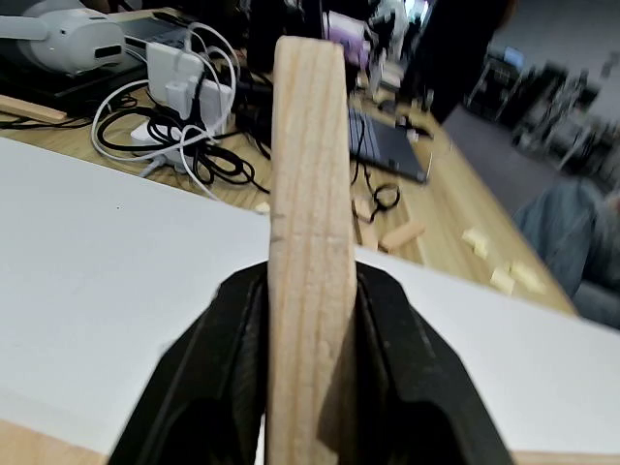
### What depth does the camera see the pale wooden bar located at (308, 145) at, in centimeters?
8.9

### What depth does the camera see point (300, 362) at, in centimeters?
6.6

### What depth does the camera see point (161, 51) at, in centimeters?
43.8

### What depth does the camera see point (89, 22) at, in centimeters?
42.1

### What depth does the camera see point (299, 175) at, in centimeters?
8.5

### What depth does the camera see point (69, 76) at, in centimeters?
44.7

